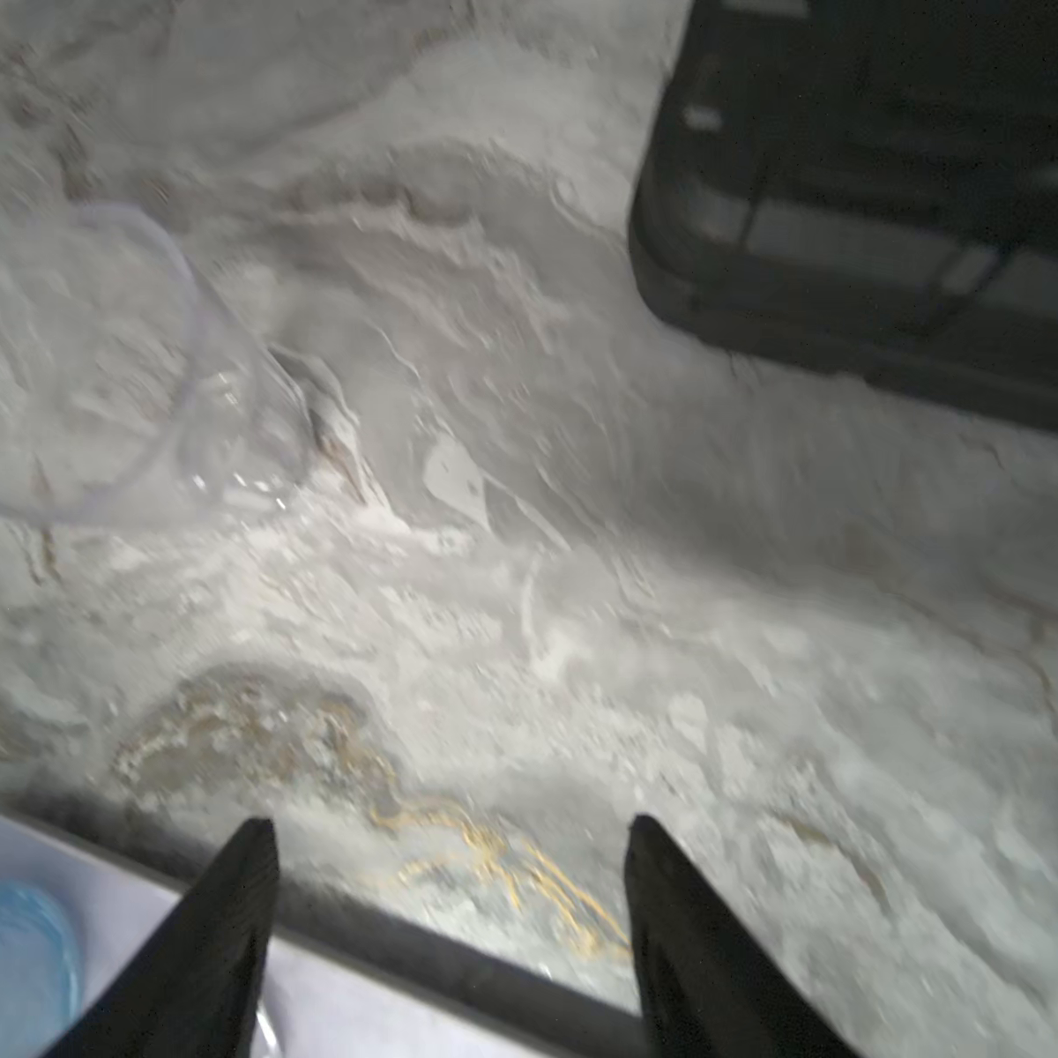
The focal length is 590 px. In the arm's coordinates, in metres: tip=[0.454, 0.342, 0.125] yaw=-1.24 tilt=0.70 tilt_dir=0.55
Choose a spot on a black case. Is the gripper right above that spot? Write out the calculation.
Black case: at (998, 207)
Spot straight below the gripper: (516, 753)
Error right in the picture ~ 0.121 m
Error up in the picture ~ 0.125 m
Picture right, in the arm's axes = (cos(yaw), sin(yaw)) = (cos(-1.24), sin(-1.24)) = (0.325, -0.946)
Picture up, in the arm's axes = (-sin(yaw), cos(yaw)) = (0.946, 0.325)
Move = error right * picture right + error up * picture up = 0.121 * (0.325, -0.946) + 0.125 * (0.946, 0.325) = (0.158, -0.074) m
Goal = tip + move = (0.454, 0.342) + (0.158, -0.074) = (0.612, 0.268) m
Distance to move = sqrt(0.158**2 + (-0.074)**2) = 0.174 m
Lined up (within 0.02 m)? 0.174 >= 0.02, so no
